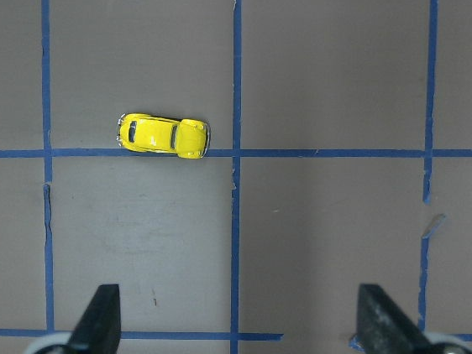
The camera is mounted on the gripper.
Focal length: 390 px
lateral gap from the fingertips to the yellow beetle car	9 cm to the left.
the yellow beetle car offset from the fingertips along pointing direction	31 cm.
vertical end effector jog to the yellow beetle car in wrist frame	5 cm up.
